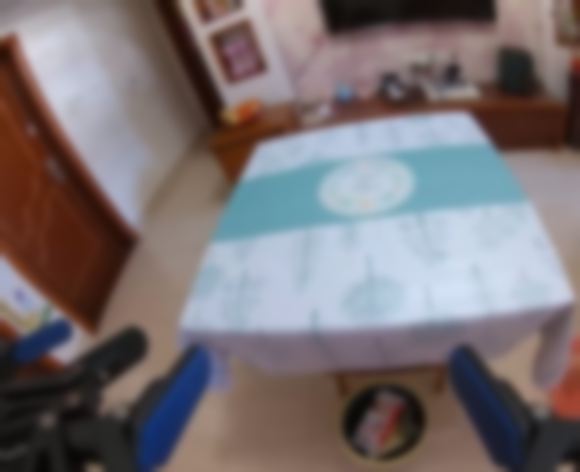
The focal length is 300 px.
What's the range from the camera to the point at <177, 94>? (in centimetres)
~292.5 cm
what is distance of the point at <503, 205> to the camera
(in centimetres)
~44.0 cm
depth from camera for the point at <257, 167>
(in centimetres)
~82.1 cm
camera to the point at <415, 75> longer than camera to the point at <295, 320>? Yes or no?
yes
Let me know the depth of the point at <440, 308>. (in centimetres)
~36.0 cm
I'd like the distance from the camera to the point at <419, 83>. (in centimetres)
~165.4 cm
